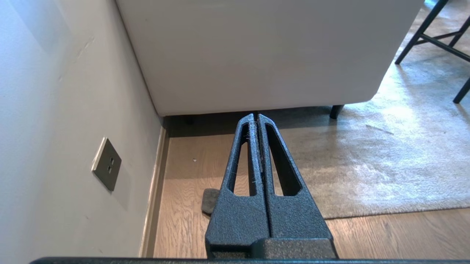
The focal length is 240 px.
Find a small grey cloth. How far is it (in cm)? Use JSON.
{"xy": [211, 193], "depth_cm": 79.4}
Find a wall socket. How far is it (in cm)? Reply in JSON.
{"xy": [107, 161], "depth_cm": 50.6}
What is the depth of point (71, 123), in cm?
39.8
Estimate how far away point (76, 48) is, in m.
0.424
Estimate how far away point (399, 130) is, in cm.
103.2
